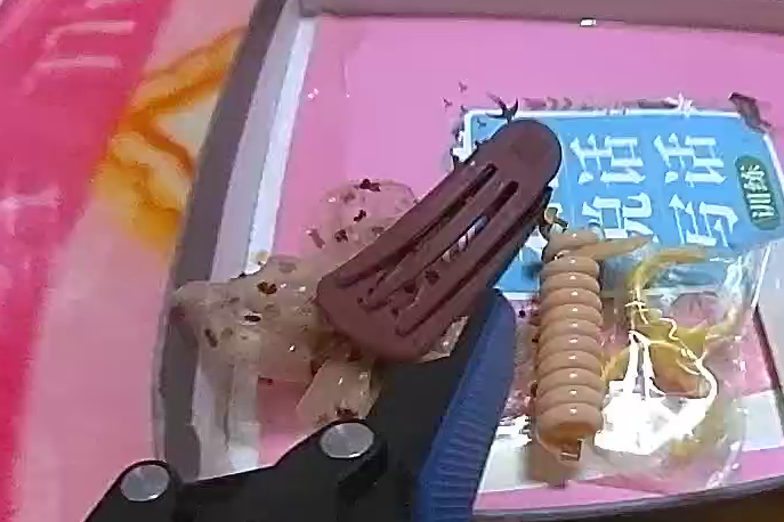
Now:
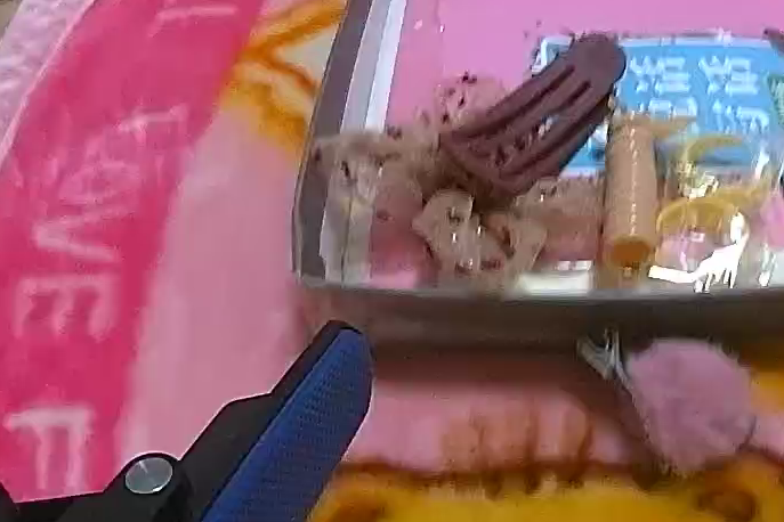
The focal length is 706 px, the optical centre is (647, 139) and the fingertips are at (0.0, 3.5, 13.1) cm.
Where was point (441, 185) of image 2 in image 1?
[328, 353]
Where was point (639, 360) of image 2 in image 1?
out of view
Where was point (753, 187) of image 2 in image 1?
[721, 326]
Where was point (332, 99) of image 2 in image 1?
[205, 211]
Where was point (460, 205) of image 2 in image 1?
[353, 381]
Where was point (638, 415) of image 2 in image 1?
out of view
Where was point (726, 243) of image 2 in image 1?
[688, 394]
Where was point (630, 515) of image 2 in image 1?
out of view
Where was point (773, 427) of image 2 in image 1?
out of view
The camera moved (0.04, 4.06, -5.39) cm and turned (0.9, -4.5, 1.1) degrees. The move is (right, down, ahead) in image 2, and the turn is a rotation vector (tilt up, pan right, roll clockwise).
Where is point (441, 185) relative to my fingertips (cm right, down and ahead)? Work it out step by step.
Match in image 1: (328, 353)
Lens distortion: too large to triangulate
Depth: about 22.0 cm
Right of the camera: about -6.6 cm
Down from the camera: about 1.5 cm
From the fingertips = (right, down, depth) - fingertips = (-6.6, 1.5, 22.0) - (0.0, 3.5, 13.1) = (-6.6, -2.0, 8.9) cm
Between the fingers? no
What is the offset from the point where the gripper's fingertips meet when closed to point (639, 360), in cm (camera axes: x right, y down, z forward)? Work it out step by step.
Match in image 1: out of view, so can't triangulate
Depth: about 19.6 cm
Right of the camera: about -0.2 cm
Down from the camera: about 6.4 cm
From the fingertips = (right, down, depth) - fingertips = (-0.2, 6.4, 19.6) - (0.0, 3.5, 13.1) = (-0.2, 2.9, 6.5) cm
Between the fingers? no
